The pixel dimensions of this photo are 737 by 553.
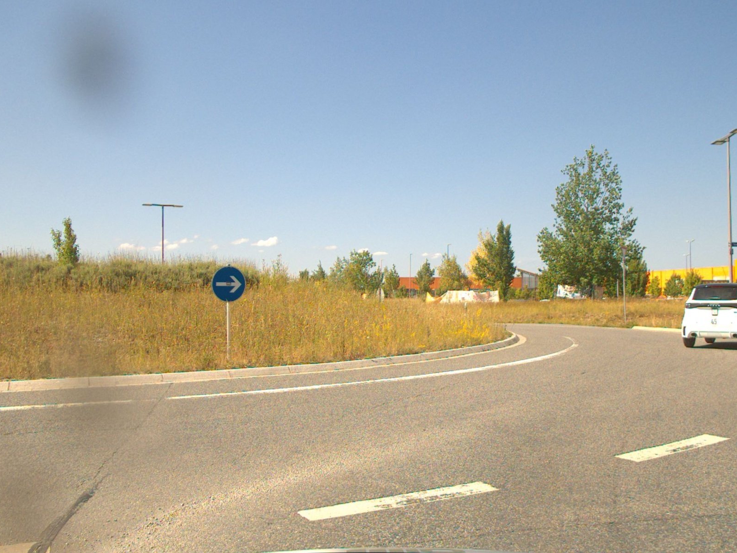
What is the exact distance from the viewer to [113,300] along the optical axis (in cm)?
1586

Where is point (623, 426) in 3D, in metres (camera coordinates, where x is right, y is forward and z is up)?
(2.53, 7.39, -1.41)

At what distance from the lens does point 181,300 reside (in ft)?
56.4

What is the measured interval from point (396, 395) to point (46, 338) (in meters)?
7.36

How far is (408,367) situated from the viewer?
1232 centimetres

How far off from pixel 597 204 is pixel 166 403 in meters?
47.5

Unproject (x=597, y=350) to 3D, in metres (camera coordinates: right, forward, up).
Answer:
(4.85, 15.83, -1.51)

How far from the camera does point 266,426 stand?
7.54 metres

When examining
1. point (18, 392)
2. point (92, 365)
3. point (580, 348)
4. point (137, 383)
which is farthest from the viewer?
point (580, 348)

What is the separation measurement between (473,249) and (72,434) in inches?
2828

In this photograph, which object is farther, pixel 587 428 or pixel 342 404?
pixel 342 404

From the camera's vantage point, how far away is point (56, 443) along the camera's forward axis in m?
6.84

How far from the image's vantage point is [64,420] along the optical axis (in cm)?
780

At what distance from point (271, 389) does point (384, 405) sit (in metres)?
1.89

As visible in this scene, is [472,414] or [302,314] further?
[302,314]

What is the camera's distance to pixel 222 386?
10.2 metres

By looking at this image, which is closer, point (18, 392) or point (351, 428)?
point (351, 428)

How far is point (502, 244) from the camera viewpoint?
195 feet

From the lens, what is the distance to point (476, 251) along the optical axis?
256 ft

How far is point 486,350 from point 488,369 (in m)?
3.66

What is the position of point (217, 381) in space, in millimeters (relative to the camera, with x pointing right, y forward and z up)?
(-2145, 10583, -1428)

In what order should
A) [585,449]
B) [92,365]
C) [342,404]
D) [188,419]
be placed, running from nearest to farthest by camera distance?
[585,449] → [188,419] → [342,404] → [92,365]

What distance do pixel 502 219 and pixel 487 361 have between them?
4694 centimetres
